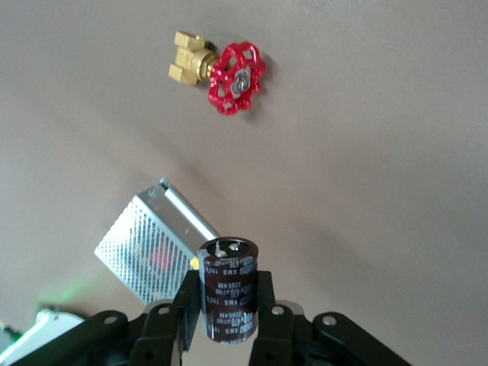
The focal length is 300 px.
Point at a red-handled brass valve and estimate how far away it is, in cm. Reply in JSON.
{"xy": [232, 74], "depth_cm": 19.4}
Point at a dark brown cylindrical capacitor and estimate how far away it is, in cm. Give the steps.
Location: (227, 258)
Edges: (227, 237), (227, 343)
Size in pixels = 343 − 237 = 106 px
True size ≈ 5.2 cm
Distance = focal length × true size ÷ size in pixels = 300 × 5.2 ÷ 106 = 14.7 cm
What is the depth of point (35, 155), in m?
0.361
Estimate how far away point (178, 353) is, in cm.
10.3
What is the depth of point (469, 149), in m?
0.197
